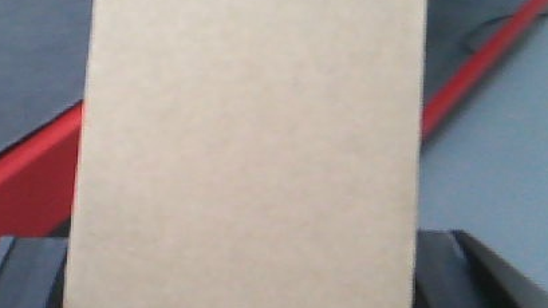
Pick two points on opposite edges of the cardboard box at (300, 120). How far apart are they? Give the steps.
True size ≈ 4.7 cm
Opposite edges: (84, 110), (418, 126)
Size in the image = √((418 − 84)² + (126 − 110)²) = 334 px
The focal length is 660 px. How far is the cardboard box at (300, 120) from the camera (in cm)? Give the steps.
Distance from the camera = focal length × true size / size in the image = 660 × 4.7 / 334 = 9.3 cm
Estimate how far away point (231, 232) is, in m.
0.09
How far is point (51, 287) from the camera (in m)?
0.09
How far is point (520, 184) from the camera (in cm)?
154.3
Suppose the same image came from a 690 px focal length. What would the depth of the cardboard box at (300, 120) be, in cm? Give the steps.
Distance from the camera = focal length × true size / size in the image = 690 × 4.7 / 334 = 9.7 cm
